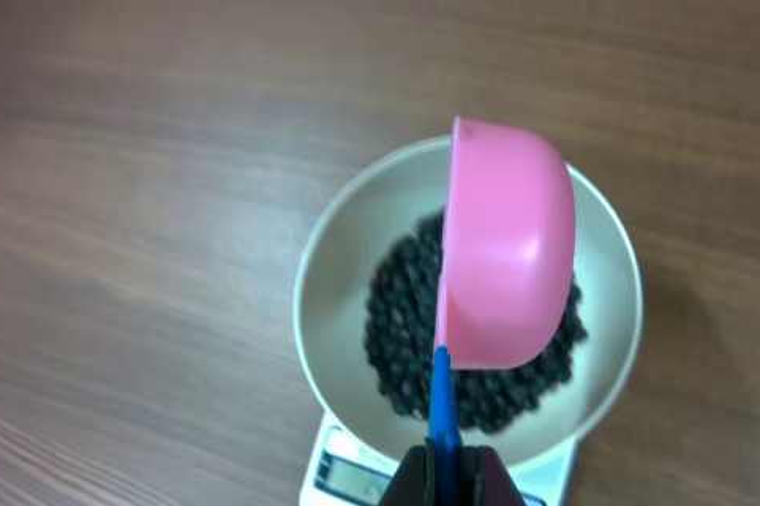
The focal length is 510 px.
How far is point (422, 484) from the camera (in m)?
0.076
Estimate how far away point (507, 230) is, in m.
0.126
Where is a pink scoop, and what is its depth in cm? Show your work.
Position in the image: (511, 204)
Opposite edges: (497, 368), (519, 128)
Span in the image = sqrt((519 - 497)^2 + (368 - 128)^2) = 241 px
Actual span ≈ 6.5 cm
Distance = focal length * actual span / span in the image = 510 * 6.5 / 241 = 13.8 cm
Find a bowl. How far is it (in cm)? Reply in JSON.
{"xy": [394, 192], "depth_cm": 28.7}
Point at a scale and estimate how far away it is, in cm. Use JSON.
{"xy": [349, 473], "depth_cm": 31.7}
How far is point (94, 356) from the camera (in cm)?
39.1
